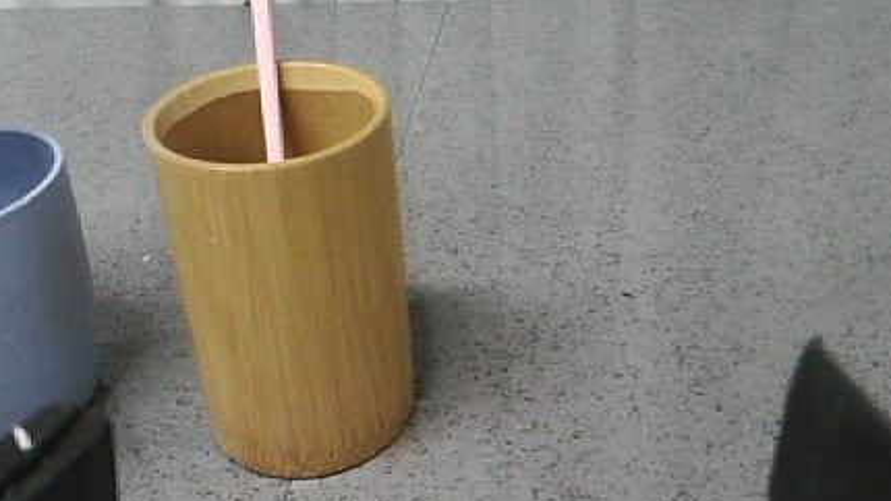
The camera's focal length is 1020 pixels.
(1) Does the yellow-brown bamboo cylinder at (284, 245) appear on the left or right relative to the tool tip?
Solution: left
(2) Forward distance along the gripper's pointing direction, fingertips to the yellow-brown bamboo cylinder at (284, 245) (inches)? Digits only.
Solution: 7.6
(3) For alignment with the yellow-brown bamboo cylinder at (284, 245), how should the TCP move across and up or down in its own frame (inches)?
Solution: 1.8 left; 2.2 down
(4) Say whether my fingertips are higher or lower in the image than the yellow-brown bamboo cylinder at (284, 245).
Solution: lower
